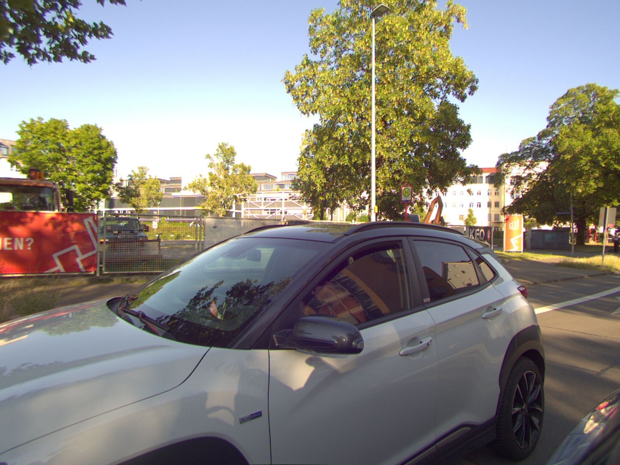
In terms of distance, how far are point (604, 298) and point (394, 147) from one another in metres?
8.69

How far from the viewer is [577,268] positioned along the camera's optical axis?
17882 millimetres

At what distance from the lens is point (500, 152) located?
41.5m

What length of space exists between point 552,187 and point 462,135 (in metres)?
28.4

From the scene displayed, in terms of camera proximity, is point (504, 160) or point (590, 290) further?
point (504, 160)

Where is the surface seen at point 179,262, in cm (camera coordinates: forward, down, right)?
(271, 21, -94)

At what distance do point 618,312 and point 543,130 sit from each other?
3700 centimetres

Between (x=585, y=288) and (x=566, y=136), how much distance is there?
13.8 m

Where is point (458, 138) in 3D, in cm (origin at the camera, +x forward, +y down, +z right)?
(1517, -349, 565)

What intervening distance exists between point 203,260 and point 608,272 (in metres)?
20.0

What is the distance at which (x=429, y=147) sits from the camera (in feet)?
50.3

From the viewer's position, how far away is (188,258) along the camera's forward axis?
107 inches

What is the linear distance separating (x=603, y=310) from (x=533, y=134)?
37772 millimetres

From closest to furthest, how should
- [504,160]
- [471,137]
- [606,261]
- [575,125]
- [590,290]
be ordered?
[590,290] < [471,137] < [606,261] < [575,125] < [504,160]

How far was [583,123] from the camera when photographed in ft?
78.6

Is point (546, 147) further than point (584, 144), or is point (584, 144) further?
point (546, 147)

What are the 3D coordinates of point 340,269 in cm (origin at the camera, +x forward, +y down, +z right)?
(384, 35, 30)

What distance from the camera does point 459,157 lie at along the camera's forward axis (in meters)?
17.3

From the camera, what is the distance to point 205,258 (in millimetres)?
2465

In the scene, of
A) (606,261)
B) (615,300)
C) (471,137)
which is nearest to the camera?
(615,300)

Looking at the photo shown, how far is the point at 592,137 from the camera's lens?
21.7 metres

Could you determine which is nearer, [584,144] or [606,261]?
[606,261]

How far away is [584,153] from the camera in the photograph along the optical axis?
21051 millimetres
